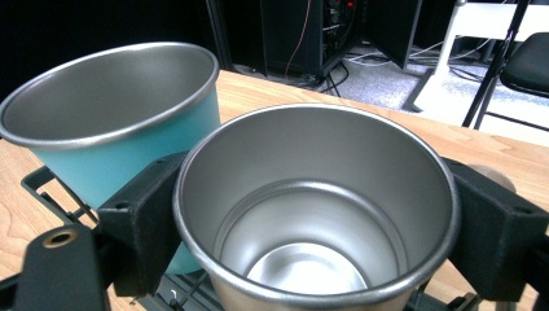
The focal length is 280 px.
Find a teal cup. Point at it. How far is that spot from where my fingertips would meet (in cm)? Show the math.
Where the fingertips would meet: pixel (296, 176), depth ≈ 11.2 cm
Teal cup: pixel (119, 109), depth ≈ 15.2 cm
Ahead = object depth - fingertip depth = 15.2 - 11.2 = 4.0 cm
Right of the fingertips ≈ -9.2 cm
Down from the fingertips ≈ -3.4 cm
Distance = √(ahead² + right² + down²) = √(4.0² + (-9.2)² + (-3.4)²) = 10.6 cm
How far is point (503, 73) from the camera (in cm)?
74.4
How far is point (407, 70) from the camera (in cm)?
167.0
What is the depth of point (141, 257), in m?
0.06
